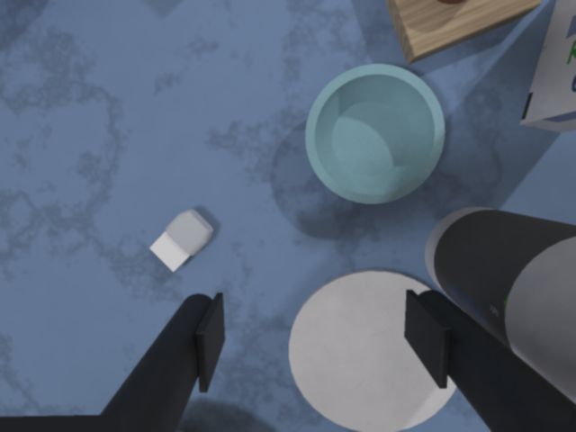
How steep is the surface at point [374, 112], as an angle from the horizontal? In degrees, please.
around 0°
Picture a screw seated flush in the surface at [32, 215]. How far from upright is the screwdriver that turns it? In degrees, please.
around 0°
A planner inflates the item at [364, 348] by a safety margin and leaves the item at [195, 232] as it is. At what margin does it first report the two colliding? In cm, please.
around 6.8 cm
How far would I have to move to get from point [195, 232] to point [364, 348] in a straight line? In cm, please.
around 12.0 cm
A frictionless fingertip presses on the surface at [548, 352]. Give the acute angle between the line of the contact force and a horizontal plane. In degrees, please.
around 27°
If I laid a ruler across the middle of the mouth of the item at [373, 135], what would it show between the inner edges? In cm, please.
around 5.9 cm
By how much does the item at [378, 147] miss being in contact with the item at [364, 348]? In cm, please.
around 4.3 cm
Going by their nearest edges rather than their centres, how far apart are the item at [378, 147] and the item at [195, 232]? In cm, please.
around 7.0 cm
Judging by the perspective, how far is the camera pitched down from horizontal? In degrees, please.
around 81°
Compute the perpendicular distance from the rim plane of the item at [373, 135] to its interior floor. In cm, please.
around 1.6 cm
